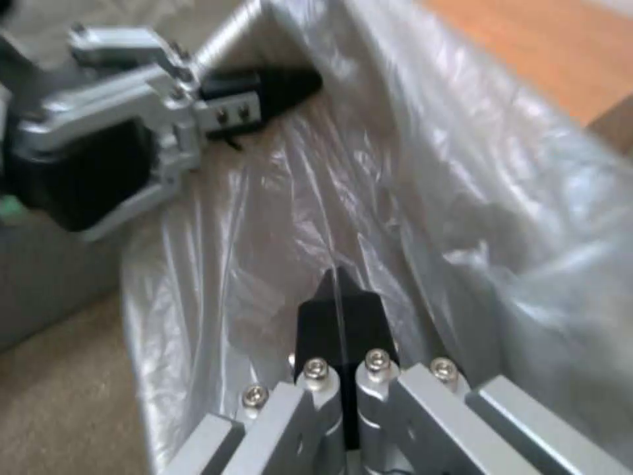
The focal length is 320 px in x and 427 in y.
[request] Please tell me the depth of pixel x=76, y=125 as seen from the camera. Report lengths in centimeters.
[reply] 11.5 centimeters or so.
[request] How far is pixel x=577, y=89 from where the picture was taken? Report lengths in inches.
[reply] Looks like 11.1 inches.
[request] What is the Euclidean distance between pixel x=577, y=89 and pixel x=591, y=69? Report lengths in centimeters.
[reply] Looks like 5.3 centimeters.
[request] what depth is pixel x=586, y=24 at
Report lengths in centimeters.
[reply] 39.1 centimeters from the camera.
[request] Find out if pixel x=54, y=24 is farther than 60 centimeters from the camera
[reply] no
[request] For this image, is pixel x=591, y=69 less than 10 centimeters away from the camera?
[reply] no
